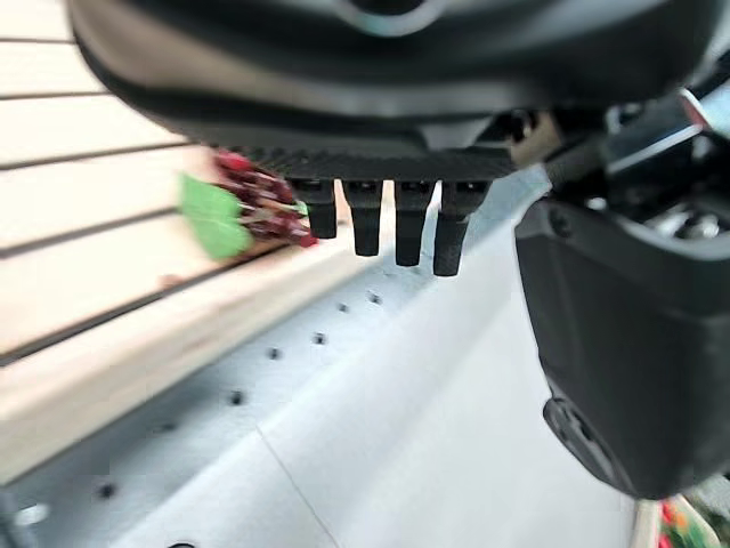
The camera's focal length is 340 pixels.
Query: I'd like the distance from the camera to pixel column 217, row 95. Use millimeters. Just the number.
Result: 51
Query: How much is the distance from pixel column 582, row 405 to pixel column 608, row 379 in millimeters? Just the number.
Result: 14
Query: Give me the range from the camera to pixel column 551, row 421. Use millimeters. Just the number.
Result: 100
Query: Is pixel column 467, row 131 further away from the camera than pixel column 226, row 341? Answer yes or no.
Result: No.
